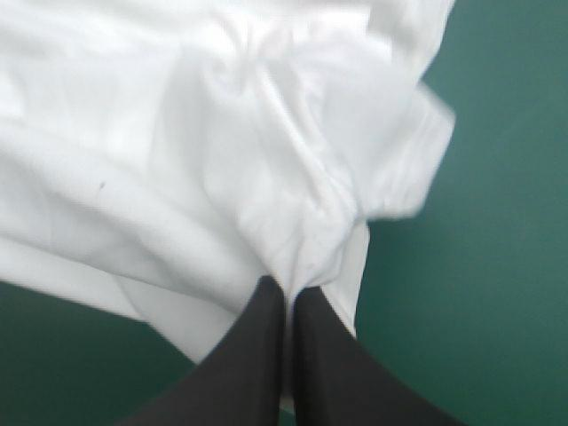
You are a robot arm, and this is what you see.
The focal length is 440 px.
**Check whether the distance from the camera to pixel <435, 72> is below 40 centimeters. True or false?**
True

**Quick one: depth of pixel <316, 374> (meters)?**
It's about 0.075 meters away.

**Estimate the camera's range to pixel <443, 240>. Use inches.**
About 8.2 inches.

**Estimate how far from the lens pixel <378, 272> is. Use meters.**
Roughly 0.216 meters from the viewpoint.

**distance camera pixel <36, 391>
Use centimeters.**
24.2 centimeters.

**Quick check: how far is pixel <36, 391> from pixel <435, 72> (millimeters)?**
Roughly 267 millimeters.

